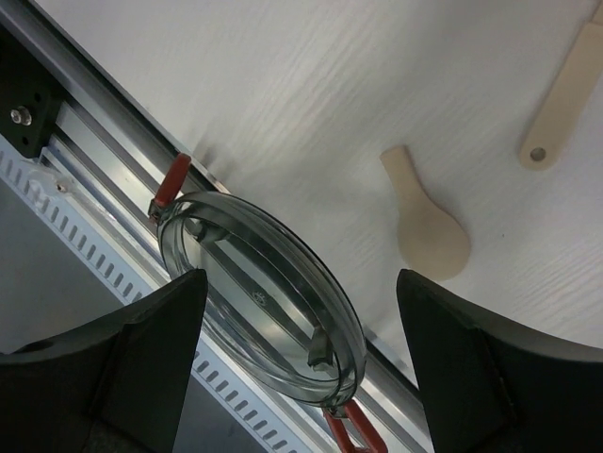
- Depth reading at the surface at (523, 94)? Round it. Don't use digits.
- Sixteen centimetres.
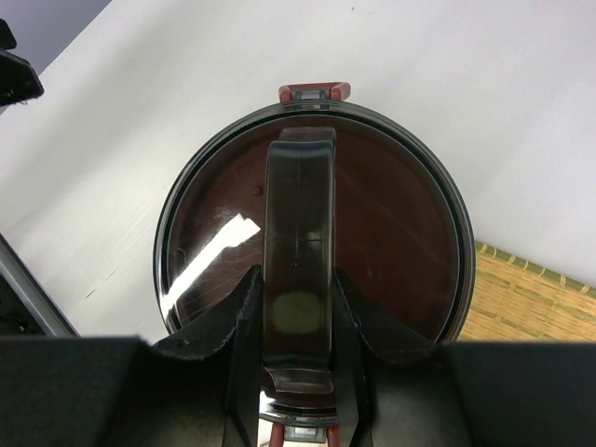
- Depth reading at the surface at (555, 105)? Round it. Don't use digits.
- Thirty-nine centimetres.
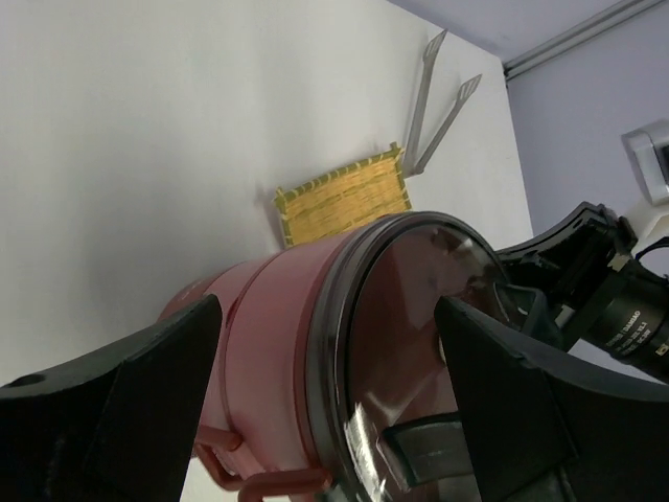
- Depth reading at the surface at (644, 138)? Round it. Don't use digits.
- Twenty-two centimetres.
